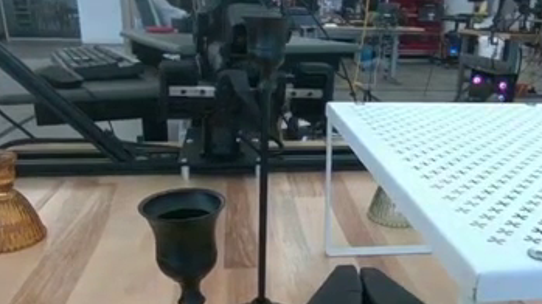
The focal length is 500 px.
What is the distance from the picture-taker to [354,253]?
1.634 ft

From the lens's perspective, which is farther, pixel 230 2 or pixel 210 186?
pixel 210 186

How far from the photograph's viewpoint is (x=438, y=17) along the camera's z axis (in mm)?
4215

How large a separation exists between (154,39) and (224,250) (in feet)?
2.76

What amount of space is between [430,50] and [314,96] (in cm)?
397.5

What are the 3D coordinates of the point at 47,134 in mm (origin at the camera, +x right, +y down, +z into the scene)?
(-371, -27, 880)

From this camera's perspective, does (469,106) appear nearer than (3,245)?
Yes

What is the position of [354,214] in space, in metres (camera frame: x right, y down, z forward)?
(0.101, 0.076, 0.596)

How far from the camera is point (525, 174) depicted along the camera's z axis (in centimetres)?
27.3

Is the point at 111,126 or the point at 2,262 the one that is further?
the point at 111,126

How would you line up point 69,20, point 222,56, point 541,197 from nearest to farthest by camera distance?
point 541,197 → point 222,56 → point 69,20

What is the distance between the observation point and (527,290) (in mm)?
168

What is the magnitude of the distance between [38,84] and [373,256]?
1.702 feet

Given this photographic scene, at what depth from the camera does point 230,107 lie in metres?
0.55

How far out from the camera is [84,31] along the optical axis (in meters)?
4.10

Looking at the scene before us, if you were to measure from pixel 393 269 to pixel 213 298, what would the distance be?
0.565ft

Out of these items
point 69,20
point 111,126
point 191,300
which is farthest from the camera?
point 69,20

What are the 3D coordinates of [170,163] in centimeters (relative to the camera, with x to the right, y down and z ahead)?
(-14.4, 1.9, 74.2)

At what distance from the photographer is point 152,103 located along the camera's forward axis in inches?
41.65

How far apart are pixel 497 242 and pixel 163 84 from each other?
0.42 meters

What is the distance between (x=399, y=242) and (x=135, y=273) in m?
0.27

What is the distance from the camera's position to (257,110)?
53.0 cm

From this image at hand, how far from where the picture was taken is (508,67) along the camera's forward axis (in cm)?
341.5
